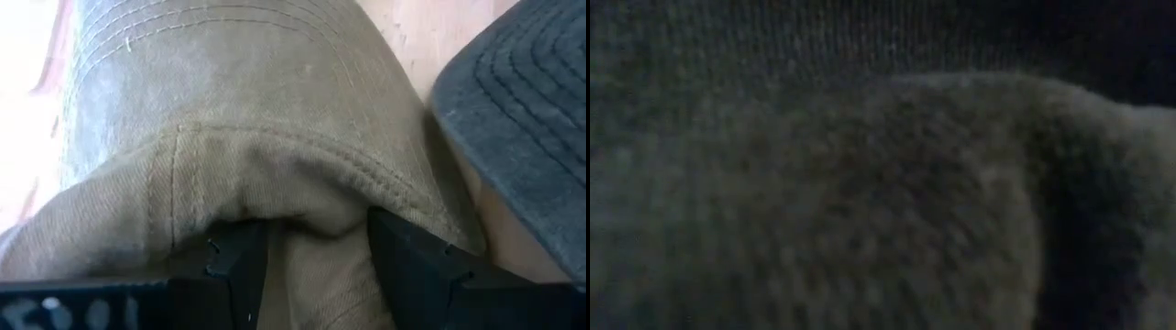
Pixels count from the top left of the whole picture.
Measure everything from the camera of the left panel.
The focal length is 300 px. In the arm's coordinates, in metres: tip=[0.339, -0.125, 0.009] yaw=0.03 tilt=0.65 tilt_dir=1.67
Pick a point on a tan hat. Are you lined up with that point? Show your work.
Tan hat: at (247, 110)
Where the gripper would land if lowered straight down: (322, 219)
Offset right in the image ≈ -0.023 m
Offset up in the image ≈ 0.028 m
Image right, in the arm's axes = (cos(yaw), sin(yaw)) = (cos(0.03), sin(0.03)) = (1.000, 0.030)
Image up, in the arm's axes = (-sin(yaw), cos(yaw)) = (-0.030, 1.000)
Move = offset right * image right + offset up * image up = -0.023 * (1.000, 0.030) + 0.028 * (-0.030, 1.000) = (-0.024, 0.027) m
New position = tip + move = (0.339, -0.125) + (-0.024, 0.027) = (0.315, -0.098) m
Length of the move = sqrt((-0.024)^2 + 0.027^2) = 0.036 m
Lined up (within 0.02 m)? 0.036 >= 0.02, so no
